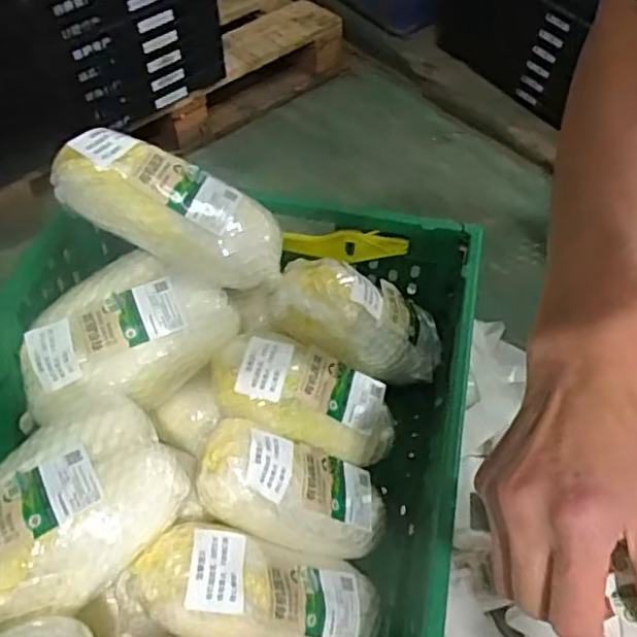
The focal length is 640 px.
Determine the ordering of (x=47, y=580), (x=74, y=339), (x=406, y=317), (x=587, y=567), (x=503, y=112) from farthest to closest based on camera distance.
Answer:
1. (x=503, y=112)
2. (x=406, y=317)
3. (x=74, y=339)
4. (x=47, y=580)
5. (x=587, y=567)

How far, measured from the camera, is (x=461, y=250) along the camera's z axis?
0.60 metres

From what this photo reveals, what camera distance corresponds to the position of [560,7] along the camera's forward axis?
1.31m

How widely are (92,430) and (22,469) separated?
5.6 cm

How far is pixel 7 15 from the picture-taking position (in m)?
1.04

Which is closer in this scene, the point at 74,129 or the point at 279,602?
the point at 279,602

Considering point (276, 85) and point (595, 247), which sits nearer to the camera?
point (595, 247)

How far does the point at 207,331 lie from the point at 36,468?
0.18 m

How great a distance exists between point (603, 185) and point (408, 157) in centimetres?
121.1

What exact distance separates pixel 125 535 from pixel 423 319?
34.5cm

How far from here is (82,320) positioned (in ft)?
1.83

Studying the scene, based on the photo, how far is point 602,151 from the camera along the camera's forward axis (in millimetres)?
313

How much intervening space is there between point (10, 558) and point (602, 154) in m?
0.44

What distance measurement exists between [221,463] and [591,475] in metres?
0.31

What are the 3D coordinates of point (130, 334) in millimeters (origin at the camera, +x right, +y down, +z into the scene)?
(-163, 14, 552)

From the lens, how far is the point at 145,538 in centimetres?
46.3

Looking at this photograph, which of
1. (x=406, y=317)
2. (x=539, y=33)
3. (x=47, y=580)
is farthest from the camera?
(x=539, y=33)

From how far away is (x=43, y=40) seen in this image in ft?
3.59

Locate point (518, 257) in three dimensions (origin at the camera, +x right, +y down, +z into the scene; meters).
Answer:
(0.418, -0.128, 1.325)

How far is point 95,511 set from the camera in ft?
1.47

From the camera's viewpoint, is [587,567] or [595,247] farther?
[595,247]

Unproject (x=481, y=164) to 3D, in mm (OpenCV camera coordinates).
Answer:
(378, -356, 1470)

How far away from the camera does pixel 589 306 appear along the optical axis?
286 mm
